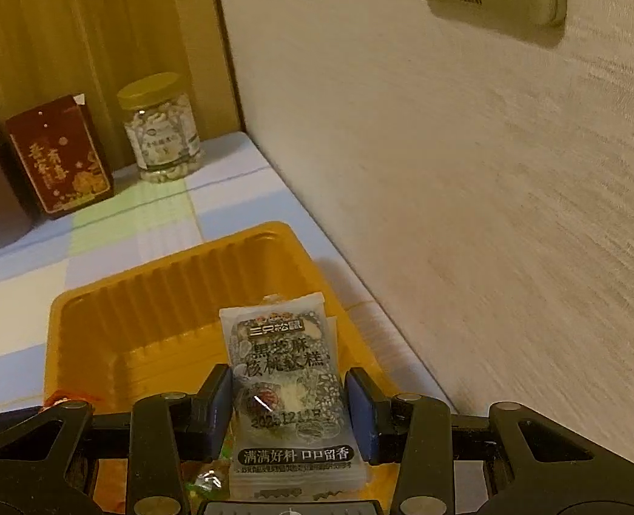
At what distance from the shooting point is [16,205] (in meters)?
0.55

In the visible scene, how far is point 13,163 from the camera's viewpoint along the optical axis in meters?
0.54

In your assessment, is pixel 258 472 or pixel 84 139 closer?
pixel 258 472

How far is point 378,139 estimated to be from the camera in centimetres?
29.0

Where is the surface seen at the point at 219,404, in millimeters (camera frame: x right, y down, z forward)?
(-24, 36, 106)

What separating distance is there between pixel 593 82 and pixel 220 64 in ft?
2.06

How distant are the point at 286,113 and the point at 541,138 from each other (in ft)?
1.18

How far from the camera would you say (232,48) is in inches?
24.86

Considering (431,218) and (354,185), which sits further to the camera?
(354,185)

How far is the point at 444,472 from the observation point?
0.217 feet

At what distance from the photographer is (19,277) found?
48.7cm

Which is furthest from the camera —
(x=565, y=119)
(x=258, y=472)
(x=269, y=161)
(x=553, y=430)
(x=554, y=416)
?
(x=269, y=161)

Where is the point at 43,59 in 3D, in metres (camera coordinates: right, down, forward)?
(-0.394, -0.294, 0.529)

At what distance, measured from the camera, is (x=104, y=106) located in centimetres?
60.9

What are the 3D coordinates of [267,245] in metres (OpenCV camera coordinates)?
(-0.041, -0.010, 0.375)

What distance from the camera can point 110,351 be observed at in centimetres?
35.8

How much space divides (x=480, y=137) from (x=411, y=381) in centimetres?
19.8

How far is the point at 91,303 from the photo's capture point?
0.34 metres

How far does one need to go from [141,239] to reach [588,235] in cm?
47.8

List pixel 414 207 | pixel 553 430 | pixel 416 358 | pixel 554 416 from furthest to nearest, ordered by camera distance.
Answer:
1. pixel 416 358
2. pixel 414 207
3. pixel 554 416
4. pixel 553 430

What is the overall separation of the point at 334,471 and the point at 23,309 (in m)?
0.46

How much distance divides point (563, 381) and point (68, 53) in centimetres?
69.4

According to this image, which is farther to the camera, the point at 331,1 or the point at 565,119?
the point at 331,1
